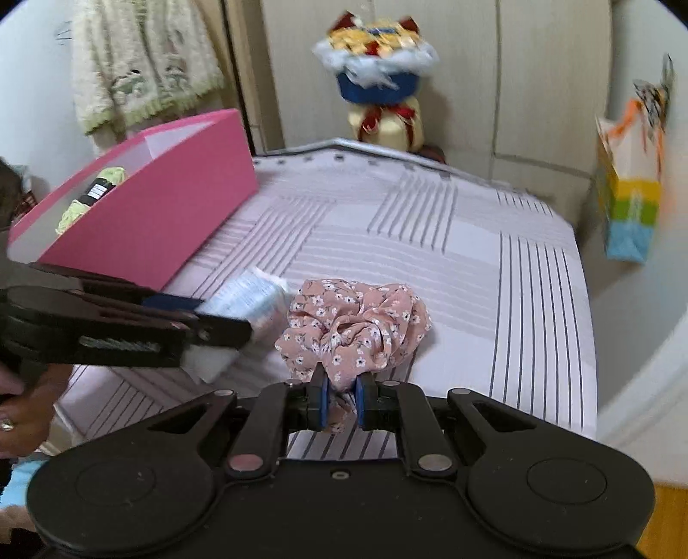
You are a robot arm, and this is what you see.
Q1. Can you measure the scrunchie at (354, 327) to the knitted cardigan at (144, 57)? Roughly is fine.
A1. The 3D distance between the scrunchie at (354, 327) and the knitted cardigan at (144, 57) comes to 1188 millimetres.

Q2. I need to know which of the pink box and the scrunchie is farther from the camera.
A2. Seen from the camera, of the pink box and the scrunchie the further one is the pink box.

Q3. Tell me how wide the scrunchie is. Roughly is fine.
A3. To fit around the scrunchie, the fingers should spread 69 millimetres.

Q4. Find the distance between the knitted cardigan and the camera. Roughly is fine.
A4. In camera coordinates, the knitted cardigan has a depth of 691 millimetres.

